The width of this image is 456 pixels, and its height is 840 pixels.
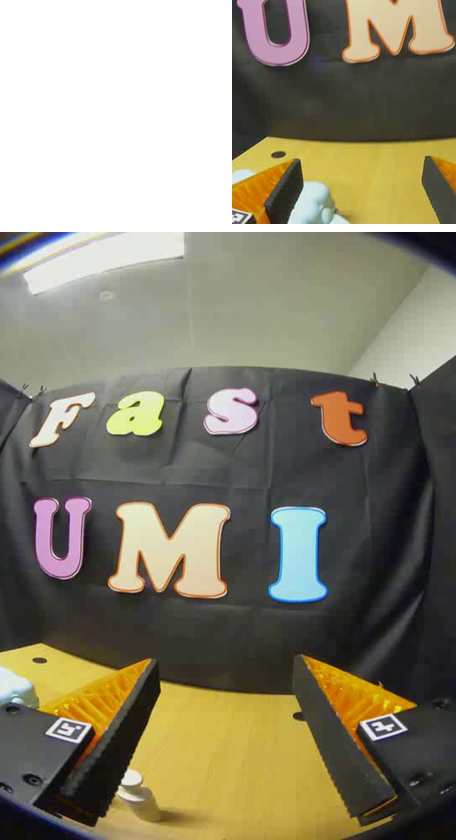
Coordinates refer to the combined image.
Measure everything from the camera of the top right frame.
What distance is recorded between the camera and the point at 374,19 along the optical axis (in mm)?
579

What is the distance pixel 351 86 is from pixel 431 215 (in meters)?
0.455

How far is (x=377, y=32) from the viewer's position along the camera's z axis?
1.952ft

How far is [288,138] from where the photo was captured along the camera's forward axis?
83.5 centimetres

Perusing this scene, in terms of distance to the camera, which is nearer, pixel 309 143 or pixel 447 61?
pixel 447 61

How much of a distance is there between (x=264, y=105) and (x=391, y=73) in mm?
456

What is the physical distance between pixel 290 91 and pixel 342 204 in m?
0.439

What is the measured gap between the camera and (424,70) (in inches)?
24.21

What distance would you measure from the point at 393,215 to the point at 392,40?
0.491m

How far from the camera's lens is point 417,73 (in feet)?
2.041

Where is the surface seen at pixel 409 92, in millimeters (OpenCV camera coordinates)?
(189, -61, 649)

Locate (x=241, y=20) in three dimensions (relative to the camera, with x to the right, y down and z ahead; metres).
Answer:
(-0.366, -0.338, 0.689)

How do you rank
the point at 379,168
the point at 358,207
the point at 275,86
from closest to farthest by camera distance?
the point at 358,207 → the point at 379,168 → the point at 275,86

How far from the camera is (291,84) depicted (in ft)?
2.376

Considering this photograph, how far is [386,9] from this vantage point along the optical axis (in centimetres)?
56.4

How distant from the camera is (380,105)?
0.686 m

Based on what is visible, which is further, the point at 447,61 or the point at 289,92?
the point at 289,92
